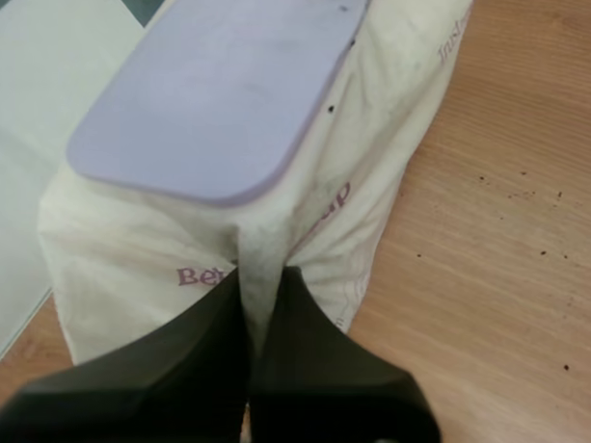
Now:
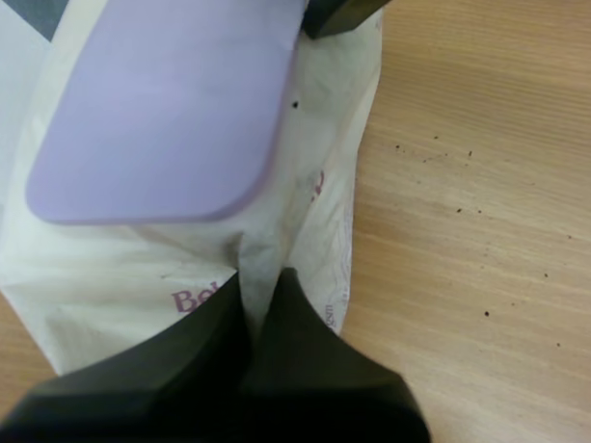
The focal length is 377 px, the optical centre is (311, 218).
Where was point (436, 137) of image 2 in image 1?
[523, 172]
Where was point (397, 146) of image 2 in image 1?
[482, 178]
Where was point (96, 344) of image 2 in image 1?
hidden
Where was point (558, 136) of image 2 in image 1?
out of view
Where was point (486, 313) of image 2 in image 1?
[565, 367]
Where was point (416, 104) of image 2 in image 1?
[505, 136]
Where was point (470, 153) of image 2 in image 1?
[559, 194]
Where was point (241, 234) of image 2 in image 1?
moved
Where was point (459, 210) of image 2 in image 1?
[543, 252]
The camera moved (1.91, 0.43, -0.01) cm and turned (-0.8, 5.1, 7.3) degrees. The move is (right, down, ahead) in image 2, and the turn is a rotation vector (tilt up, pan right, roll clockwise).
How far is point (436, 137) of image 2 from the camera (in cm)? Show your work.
Same point in image 1: (523, 172)
Lens distortion: small
Without the rotation = (523, 172) rotated by (0.8, -5.1, -7.3) degrees = (474, 145)
Disparity in x = 474 - 436 = 38 px
Pixels from centre = 474 - 311 = 163 px
Depth = (focal length * move right - pixels from centre * move ahead) / disparity = (377 * 1.91 - 163 * (-0.01)) / 38 = (720.07 - (-1.63)) / 38 = 721.7 / 38 = 19.0 cm
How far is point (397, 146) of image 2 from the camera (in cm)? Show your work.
Same point in image 1: (482, 178)
Lens distortion: small
Without the rotation = (482, 178) rotated by (0.8, -5.1, -7.3) degrees = (437, 156)
Disparity in x = 437 - 397 = 40 px
Pixels from centre = 437 - 311 = 126 px
Depth = (focal length * move right - pixels from centre * move ahead) / disparity = (377 * 1.91 - 126 * (-0.01)) / 40 = (720.07 - (-1.26)) / 40 = 721.33 / 40 = 18.0 cm
